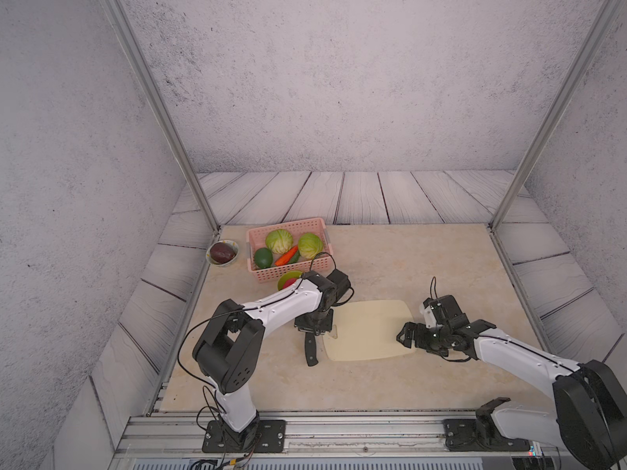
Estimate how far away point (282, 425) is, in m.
0.758
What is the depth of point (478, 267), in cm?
109.9
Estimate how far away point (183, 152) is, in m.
0.994
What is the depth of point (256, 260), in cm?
107.2
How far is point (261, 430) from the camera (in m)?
0.750
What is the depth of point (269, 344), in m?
0.907
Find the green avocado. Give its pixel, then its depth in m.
(263, 258), 1.070 m
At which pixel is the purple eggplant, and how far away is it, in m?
(221, 252), 1.068 m
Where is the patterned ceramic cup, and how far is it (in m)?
(221, 253), 1.065 m
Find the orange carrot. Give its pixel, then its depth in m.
(287, 255), 1.111 m
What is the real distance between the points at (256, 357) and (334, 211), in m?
0.801
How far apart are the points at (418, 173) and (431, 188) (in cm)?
9.4
